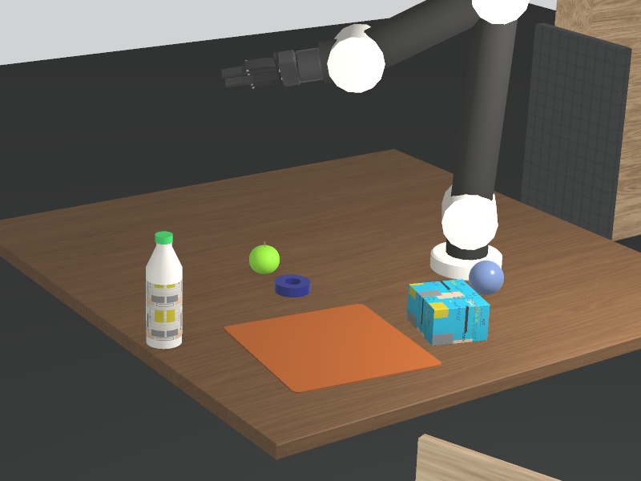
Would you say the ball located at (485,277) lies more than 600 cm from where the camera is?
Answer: no
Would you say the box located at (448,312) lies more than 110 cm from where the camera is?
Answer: yes
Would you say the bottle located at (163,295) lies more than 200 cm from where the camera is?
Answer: yes
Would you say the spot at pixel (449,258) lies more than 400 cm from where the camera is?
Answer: no
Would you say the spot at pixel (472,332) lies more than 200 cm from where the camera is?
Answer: yes
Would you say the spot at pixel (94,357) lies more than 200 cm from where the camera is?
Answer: yes
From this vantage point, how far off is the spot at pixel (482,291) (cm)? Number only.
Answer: 293
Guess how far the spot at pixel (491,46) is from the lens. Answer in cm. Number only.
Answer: 289
